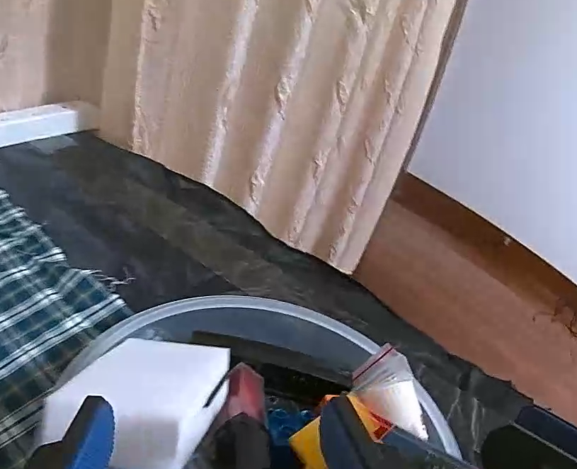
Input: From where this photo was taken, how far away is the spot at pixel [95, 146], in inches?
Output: About 18.7 inches from the camera.
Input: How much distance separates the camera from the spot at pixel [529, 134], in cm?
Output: Approximately 212.4 centimetres.
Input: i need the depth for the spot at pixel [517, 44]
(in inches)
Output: Somewhere near 77.3 inches.
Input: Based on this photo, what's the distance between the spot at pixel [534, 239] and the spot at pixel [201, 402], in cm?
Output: I'd say 262.1 centimetres.
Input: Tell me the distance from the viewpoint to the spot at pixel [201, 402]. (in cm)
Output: 17.6 centimetres or so.
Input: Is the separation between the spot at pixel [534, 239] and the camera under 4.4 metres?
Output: yes
